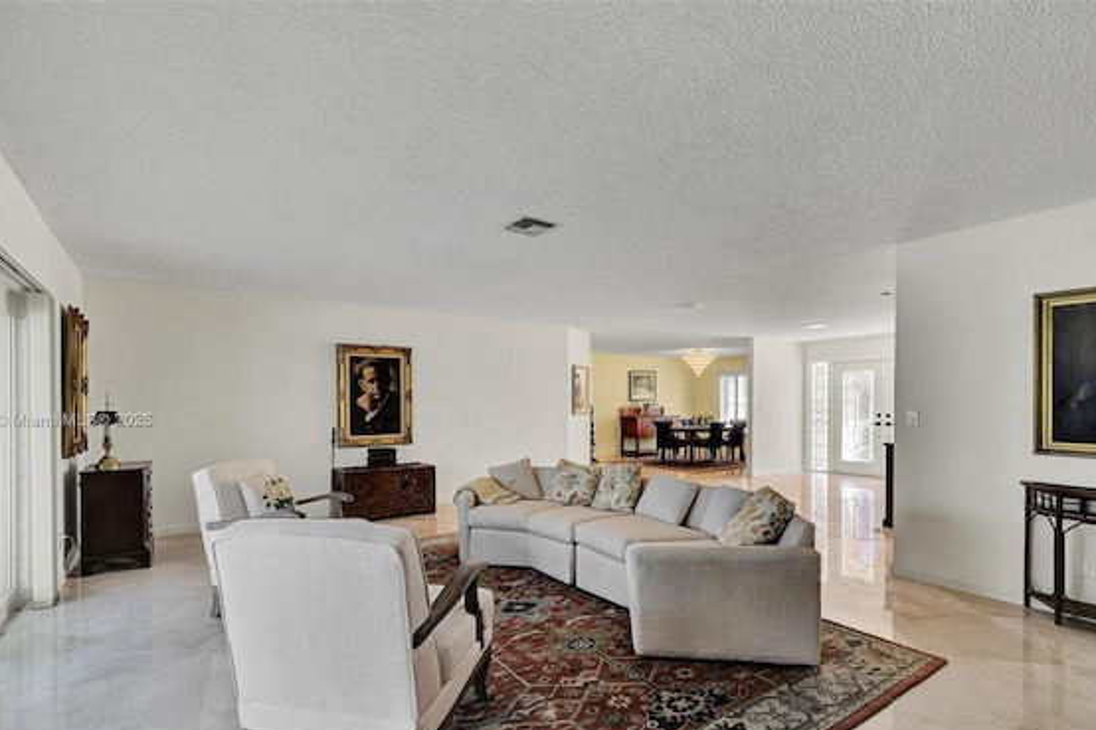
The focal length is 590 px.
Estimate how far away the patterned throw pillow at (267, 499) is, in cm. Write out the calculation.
Edges: (241, 495), (293, 495)
Actual span ≈ 33.2 cm
Span in the image = 293 - 241 = 52 px
Depth = focal length * actual span / span in the image = 590 * 33.2 / 52 = 376.7 cm
